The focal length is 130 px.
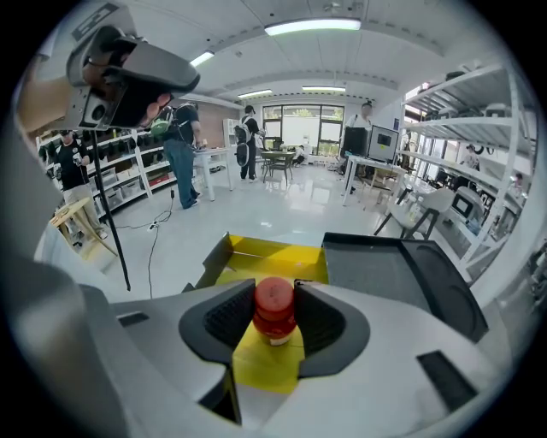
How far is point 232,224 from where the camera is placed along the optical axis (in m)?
1.569

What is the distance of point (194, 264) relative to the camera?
1.035 meters

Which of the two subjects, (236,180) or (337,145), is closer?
(236,180)

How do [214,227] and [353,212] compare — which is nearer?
[214,227]

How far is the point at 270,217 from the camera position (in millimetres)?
1699

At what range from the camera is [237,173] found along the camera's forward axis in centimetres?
384.6

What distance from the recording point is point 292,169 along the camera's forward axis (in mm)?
4240

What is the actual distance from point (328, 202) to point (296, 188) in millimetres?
799

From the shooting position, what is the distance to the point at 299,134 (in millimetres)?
5052

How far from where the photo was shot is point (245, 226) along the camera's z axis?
1.545 m

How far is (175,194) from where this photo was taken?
2439mm

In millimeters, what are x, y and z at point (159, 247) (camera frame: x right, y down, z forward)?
(-1293, 364, 1154)

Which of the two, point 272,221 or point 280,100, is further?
point 280,100

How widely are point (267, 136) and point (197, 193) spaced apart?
482.7 centimetres

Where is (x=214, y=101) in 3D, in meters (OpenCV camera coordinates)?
(-2.200, -4.224, 3.574)

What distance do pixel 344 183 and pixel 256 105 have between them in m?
5.493

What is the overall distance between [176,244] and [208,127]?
481.1 centimetres
